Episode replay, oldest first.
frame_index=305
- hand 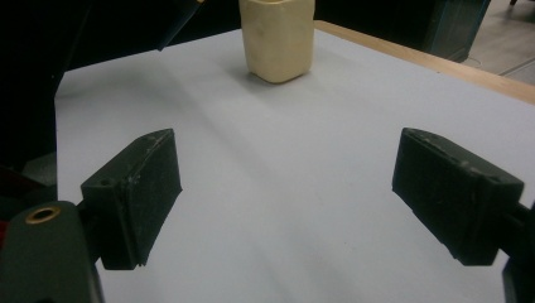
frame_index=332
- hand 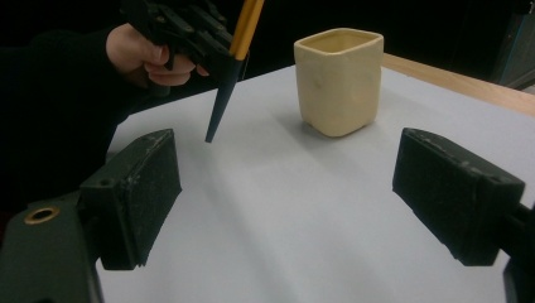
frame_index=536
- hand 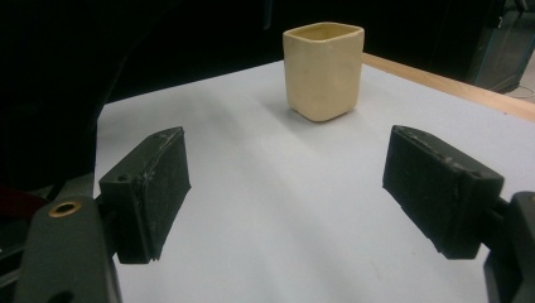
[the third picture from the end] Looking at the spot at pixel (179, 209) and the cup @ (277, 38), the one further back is the cup @ (277, 38).
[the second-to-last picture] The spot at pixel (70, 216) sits 6.1 cm from the camera.
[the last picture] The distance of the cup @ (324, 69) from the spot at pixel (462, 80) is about 140.7 cm.
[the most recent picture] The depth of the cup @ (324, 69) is 32.8 cm.
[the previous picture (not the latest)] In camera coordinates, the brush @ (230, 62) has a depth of 20.4 cm.
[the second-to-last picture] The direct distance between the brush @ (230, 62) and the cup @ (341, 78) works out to 14.3 cm.
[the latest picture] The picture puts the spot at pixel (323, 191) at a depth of 27.4 cm.
